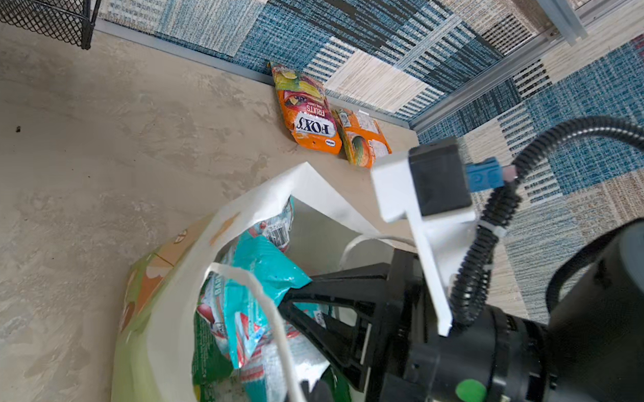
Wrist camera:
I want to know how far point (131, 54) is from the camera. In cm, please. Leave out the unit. 46.3
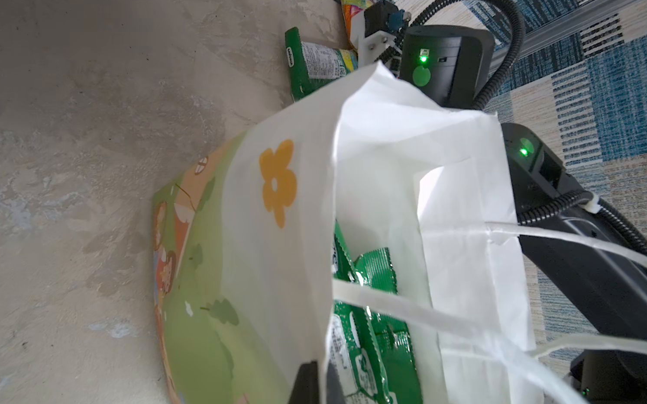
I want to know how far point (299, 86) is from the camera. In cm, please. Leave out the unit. 40.9
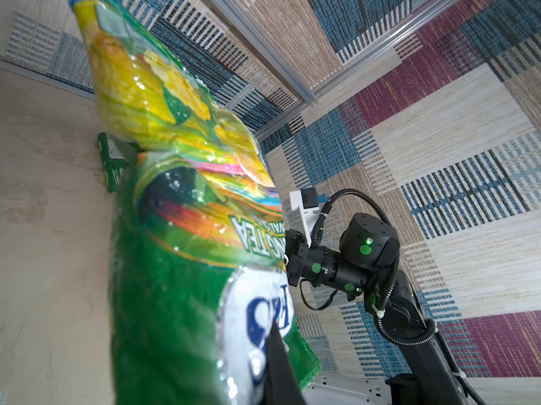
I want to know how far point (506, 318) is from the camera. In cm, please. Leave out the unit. 61.1
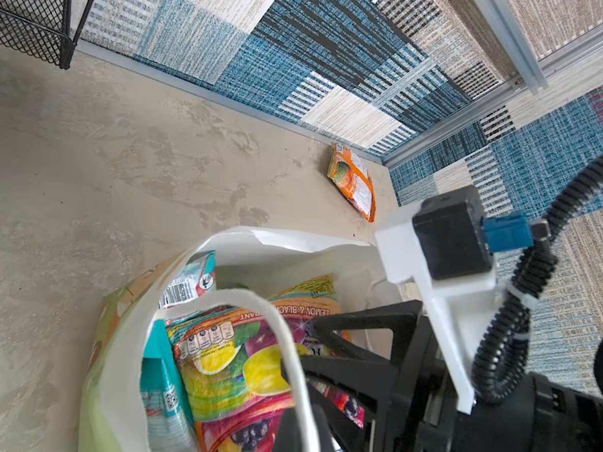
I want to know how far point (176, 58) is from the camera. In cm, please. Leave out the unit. 53.4
